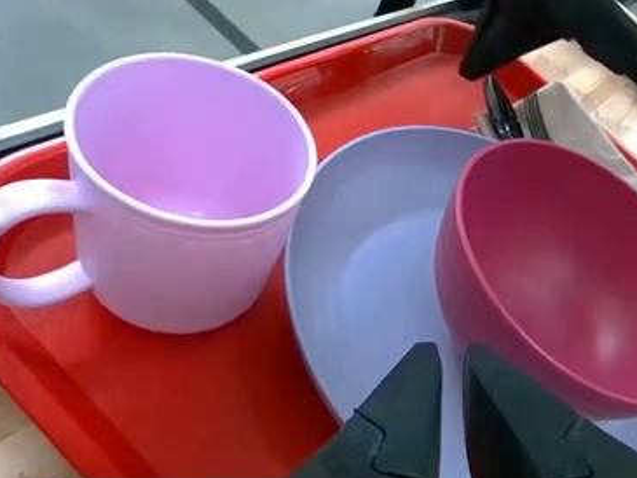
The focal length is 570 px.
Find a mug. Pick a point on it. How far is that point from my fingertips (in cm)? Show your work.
Where the fingertips would meet: pixel (457, 375), depth: about 11.0 cm
Mug: pixel (189, 138), depth: about 24.8 cm
Ahead = object depth - fingertip depth = 24.8 - 11.0 = 13.8 cm
Right of the fingertips: about -10.5 cm
Down from the fingertips: about -7.9 cm
Total distance = sqrt(ahead^2 + right^2 + down^2) = sqrt(13.8^2 + (-10.5)^2 + (-7.9)^2) = 19.1 cm
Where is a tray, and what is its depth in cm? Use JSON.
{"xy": [135, 398], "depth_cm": 23.5}
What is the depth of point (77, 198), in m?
0.187
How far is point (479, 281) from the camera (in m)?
0.228
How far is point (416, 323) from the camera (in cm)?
31.2
